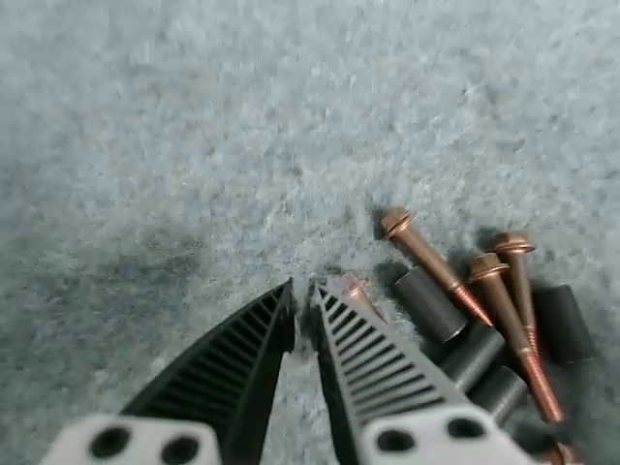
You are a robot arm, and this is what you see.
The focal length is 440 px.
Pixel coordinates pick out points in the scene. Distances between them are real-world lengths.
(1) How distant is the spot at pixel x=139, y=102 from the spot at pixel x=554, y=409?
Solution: Around 10.4in, point to point.
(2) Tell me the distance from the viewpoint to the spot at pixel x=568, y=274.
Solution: Its depth is about 8.9in.
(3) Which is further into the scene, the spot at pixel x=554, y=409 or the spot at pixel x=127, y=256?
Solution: The spot at pixel x=127, y=256, I'd say.
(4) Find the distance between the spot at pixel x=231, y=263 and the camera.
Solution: 8.8in or so.
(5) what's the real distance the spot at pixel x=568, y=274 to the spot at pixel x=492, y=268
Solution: Looks like 1.9in.
